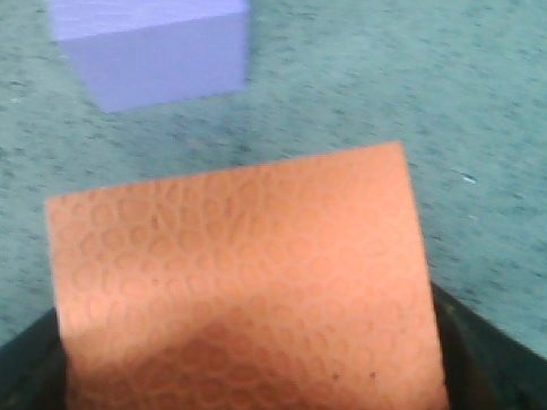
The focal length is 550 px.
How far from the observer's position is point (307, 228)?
0.303ft

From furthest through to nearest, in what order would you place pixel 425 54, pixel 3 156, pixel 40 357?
pixel 425 54
pixel 3 156
pixel 40 357

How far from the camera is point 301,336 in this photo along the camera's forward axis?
90 mm

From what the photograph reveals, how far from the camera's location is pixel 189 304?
0.294 ft

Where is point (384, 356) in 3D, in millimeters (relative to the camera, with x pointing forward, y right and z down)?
(91, 18, 24)

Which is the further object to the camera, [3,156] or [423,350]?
[3,156]

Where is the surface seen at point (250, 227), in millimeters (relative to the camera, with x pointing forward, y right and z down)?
(92, -4, 4)

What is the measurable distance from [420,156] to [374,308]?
5.97 inches

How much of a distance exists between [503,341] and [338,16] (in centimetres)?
18.6

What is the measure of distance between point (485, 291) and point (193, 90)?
0.14 meters

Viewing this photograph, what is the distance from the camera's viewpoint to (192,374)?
3.47 inches

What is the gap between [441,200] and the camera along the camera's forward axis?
0.748 feet

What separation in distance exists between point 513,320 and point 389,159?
15.4cm

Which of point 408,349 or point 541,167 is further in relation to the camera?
point 541,167

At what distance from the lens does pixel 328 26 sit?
24.2 centimetres

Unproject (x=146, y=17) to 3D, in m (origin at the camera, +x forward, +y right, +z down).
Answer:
(0.171, -0.040, -0.059)

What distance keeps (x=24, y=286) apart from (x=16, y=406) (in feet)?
0.49

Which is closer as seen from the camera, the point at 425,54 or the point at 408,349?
the point at 408,349

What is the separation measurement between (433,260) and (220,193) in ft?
0.49

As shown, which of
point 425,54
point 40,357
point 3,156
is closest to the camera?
point 40,357

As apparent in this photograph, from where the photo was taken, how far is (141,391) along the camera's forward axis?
0.287ft

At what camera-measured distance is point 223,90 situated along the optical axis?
0.23 metres

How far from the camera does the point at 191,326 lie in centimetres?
8.9
